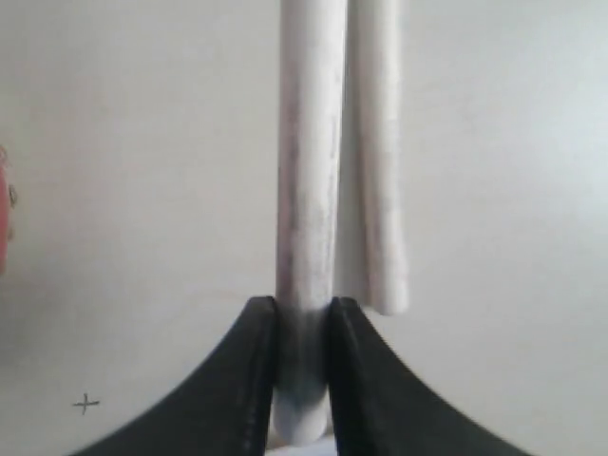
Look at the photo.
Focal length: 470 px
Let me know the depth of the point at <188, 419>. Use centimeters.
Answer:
about 6.6 cm
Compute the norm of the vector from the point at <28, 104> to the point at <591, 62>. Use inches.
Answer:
about 8.4 in
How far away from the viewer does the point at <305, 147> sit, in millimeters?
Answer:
about 95 mm
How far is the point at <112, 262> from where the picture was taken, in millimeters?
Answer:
about 171 mm
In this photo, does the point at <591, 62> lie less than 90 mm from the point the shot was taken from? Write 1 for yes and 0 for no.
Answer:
0
